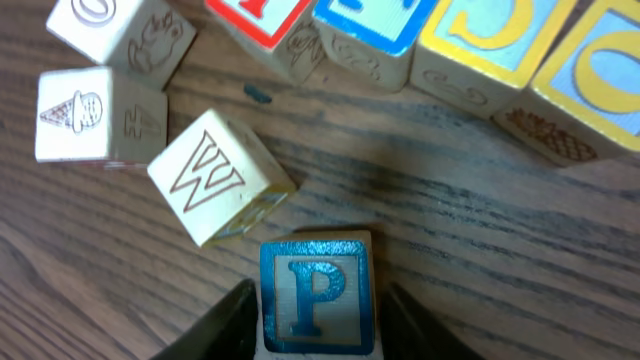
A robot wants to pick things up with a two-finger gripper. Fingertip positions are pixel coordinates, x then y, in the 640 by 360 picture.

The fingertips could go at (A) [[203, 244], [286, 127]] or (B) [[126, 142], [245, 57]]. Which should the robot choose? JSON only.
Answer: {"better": "A", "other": "misses"}

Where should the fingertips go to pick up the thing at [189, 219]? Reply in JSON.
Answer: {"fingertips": [[154, 233], [336, 130]]}

